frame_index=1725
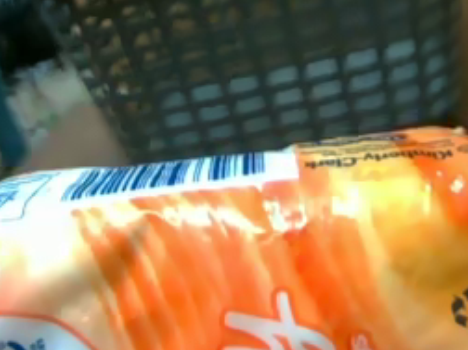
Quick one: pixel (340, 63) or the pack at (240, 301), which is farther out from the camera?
Pixel (340, 63).
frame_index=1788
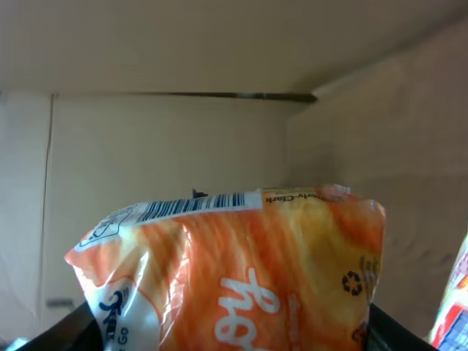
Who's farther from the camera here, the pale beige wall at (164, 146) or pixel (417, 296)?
The pale beige wall at (164, 146).
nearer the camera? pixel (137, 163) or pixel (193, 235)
Pixel (193, 235).
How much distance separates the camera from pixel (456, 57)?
0.327 m.
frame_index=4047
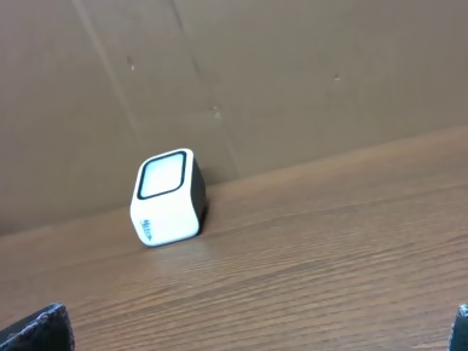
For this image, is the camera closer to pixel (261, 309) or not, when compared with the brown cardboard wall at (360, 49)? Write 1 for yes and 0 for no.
1
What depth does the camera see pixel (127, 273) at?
0.518 m.
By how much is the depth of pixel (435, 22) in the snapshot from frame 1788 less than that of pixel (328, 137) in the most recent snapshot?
0.265 m.
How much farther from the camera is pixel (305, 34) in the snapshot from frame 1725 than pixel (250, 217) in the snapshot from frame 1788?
0.449 m.
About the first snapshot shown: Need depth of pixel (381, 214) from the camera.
0.066 m.
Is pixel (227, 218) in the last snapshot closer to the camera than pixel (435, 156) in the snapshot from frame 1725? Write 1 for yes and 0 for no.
0
